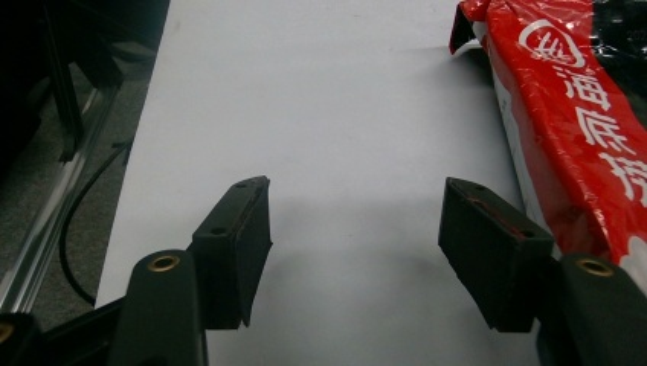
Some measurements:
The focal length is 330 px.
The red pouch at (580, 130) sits 0.103 m from the camera.
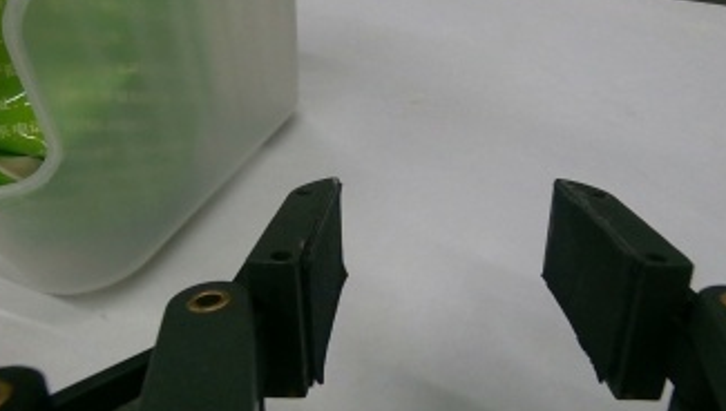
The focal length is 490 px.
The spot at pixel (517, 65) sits 0.257 m from the camera.
